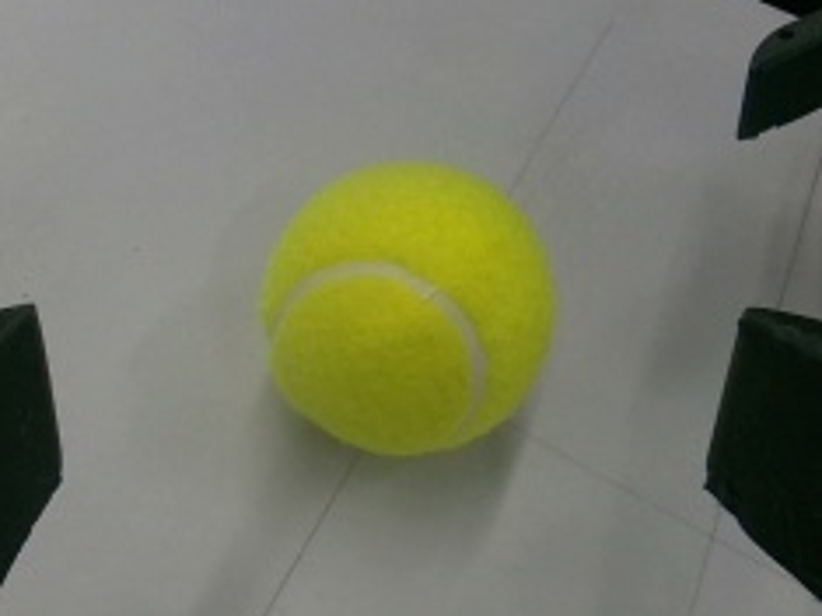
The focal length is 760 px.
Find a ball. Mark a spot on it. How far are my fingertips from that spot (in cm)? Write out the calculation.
Where the fingertips would meet: at (369, 377), depth ≈ 10.8 cm
Ball: at (407, 309), depth ≈ 14.6 cm
Forward = object depth - fingertip depth = 14.6 - 10.8 = 3.8 cm
Right of the fingertips ≈ 0.9 cm
Down from the fingertips ≈ -1.5 cm
Total distance = √(forward² + right² + down²) = √(3.8² + 0.9² + (-1.5)²) = 4.2 cm
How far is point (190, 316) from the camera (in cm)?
20.7
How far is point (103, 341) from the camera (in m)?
0.199
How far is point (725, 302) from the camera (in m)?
0.242
